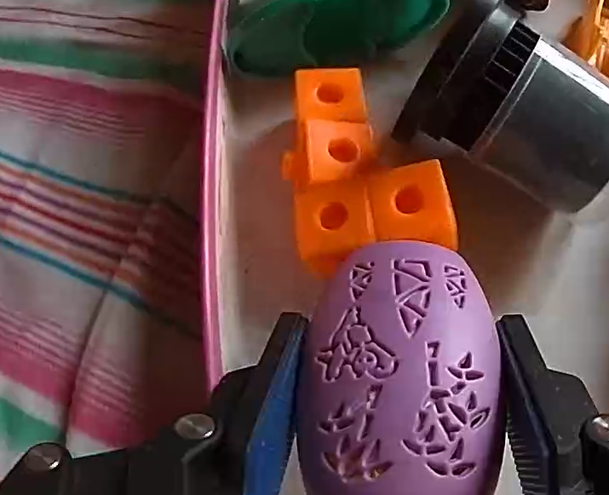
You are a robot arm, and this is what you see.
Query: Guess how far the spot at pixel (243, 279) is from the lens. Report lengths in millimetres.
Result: 146 mm.
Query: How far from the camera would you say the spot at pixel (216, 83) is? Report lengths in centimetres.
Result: 14.2 cm.
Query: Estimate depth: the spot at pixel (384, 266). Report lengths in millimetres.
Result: 108 mm.
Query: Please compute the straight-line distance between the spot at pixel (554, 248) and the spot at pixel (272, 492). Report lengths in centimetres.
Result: 11.1 cm.
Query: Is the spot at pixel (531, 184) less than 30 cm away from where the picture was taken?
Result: Yes.
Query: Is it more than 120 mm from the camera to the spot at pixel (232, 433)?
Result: No.
